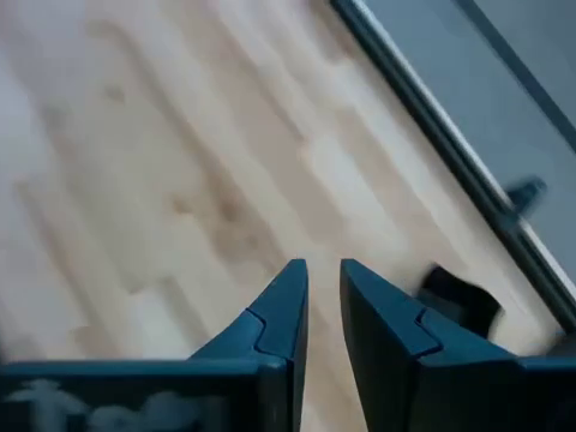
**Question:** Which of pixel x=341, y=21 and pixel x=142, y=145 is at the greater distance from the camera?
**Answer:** Pixel x=341, y=21 is the farther one.

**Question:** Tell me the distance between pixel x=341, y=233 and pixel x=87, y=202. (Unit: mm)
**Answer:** My estimate is 257 millimeters.

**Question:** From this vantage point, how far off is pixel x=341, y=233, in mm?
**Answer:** 409 millimeters, roughly.

